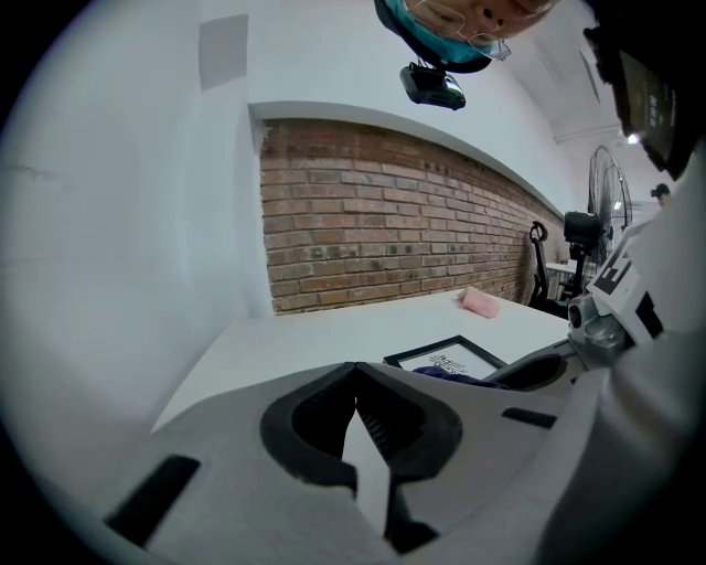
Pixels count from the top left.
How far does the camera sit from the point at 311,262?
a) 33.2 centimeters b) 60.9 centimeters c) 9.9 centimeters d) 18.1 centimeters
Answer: b)
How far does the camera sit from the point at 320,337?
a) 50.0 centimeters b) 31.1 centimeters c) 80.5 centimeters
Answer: b)
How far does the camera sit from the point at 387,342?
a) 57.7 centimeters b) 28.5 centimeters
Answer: b)
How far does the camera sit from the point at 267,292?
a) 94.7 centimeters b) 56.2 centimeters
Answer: b)
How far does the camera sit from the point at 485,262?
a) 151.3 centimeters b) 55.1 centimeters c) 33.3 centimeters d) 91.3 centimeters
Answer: d)
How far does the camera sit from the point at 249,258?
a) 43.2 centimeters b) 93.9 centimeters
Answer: a)
